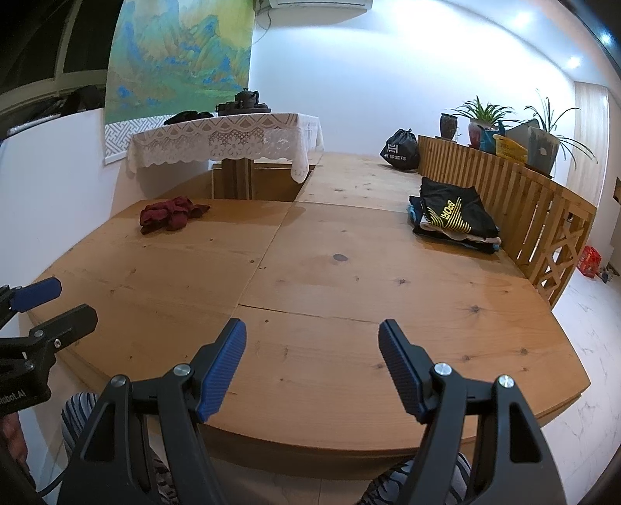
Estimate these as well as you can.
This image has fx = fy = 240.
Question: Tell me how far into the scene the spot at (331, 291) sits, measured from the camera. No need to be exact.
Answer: 40 centimeters

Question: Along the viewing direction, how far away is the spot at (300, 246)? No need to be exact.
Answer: 52 centimeters

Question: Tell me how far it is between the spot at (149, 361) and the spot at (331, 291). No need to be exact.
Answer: 31 centimeters

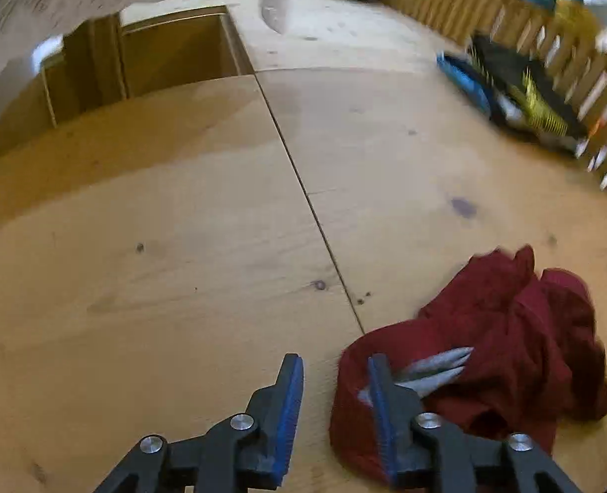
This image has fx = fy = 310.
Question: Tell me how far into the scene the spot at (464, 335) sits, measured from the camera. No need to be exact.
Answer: 18 centimeters

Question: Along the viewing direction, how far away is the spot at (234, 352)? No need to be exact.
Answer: 19 centimeters

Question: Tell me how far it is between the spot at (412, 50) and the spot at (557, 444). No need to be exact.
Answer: 77 centimeters

